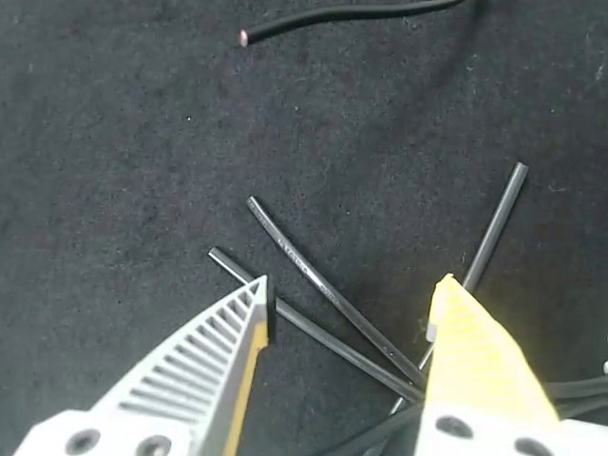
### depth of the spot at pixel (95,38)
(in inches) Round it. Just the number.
7

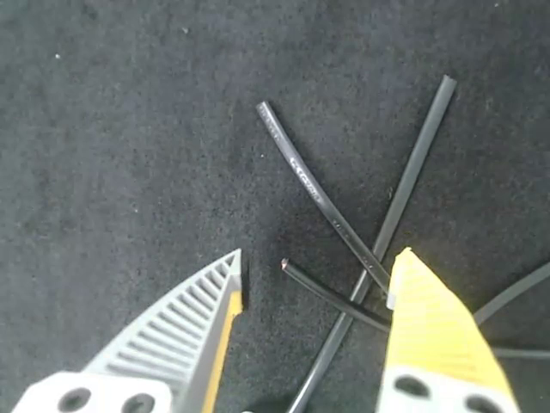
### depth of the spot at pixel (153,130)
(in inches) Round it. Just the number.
5

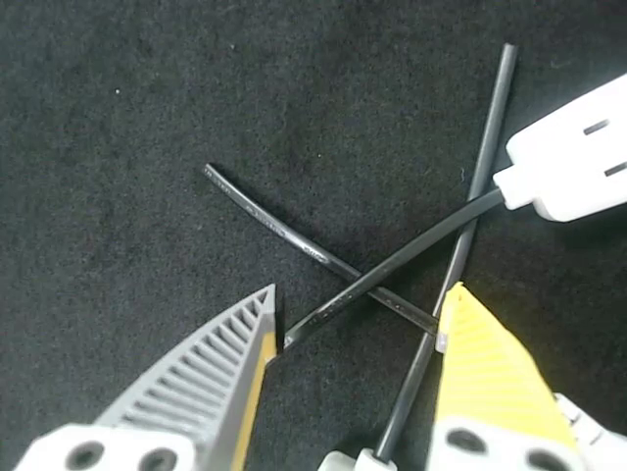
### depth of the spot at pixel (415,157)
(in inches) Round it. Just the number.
6

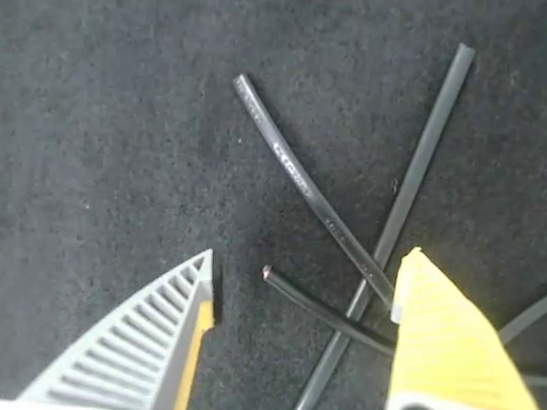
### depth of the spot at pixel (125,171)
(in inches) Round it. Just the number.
5

